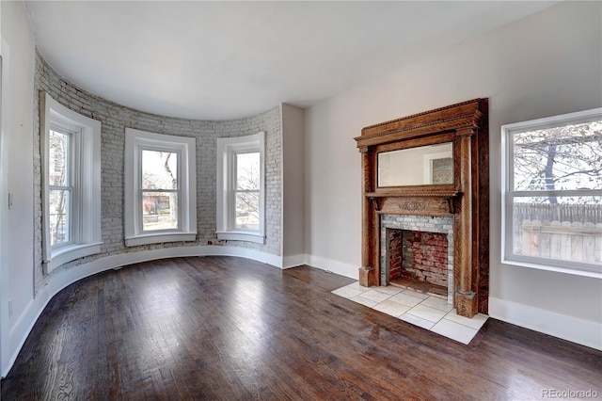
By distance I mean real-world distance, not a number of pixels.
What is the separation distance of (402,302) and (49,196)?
4.59 metres

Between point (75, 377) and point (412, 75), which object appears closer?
point (75, 377)

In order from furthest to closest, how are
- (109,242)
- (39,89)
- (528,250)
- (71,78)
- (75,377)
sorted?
1. (109,242)
2. (71,78)
3. (39,89)
4. (528,250)
5. (75,377)

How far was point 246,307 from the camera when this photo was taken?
297 cm

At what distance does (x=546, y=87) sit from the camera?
2367mm

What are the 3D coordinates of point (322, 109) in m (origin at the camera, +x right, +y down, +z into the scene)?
(0.37, -1.60, 4.52)

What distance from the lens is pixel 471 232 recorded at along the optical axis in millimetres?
2670

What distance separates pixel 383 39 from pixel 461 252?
2440mm

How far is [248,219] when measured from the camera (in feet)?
18.1

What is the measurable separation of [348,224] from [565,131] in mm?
2612

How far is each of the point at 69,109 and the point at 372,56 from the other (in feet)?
13.9

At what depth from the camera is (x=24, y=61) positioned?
240cm

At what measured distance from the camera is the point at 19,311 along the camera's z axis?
2.22 m

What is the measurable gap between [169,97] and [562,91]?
4962mm

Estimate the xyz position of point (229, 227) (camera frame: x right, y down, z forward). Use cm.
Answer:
(-157, 59, 564)

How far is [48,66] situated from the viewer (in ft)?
10.7

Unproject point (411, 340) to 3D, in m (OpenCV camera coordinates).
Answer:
(0.99, 1.25, 2.28)

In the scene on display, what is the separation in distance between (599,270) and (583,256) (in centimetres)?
14

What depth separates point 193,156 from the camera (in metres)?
5.46

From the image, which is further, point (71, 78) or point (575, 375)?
point (71, 78)

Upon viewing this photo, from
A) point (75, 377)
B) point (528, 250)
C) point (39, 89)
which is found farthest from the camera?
point (39, 89)

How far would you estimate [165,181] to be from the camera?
5348mm

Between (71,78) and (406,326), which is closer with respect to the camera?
(406,326)
